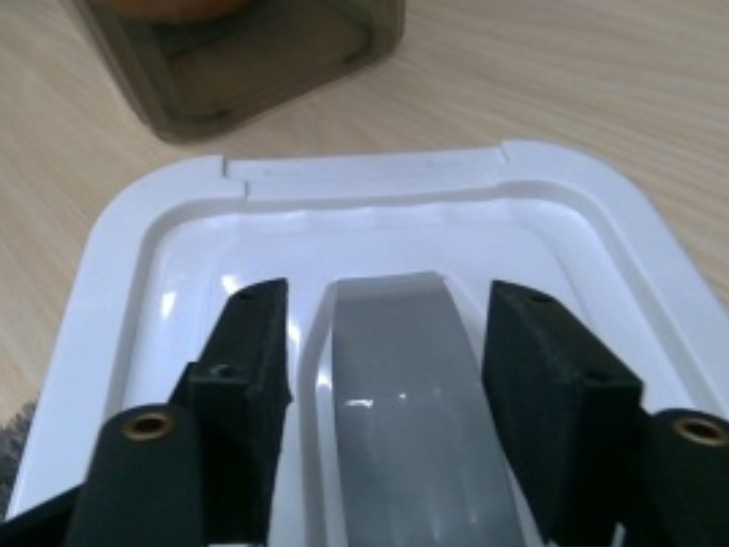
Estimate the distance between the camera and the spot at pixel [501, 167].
19.5cm
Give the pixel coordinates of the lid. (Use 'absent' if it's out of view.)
[161, 229]
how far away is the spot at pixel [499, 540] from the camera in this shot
8.0cm
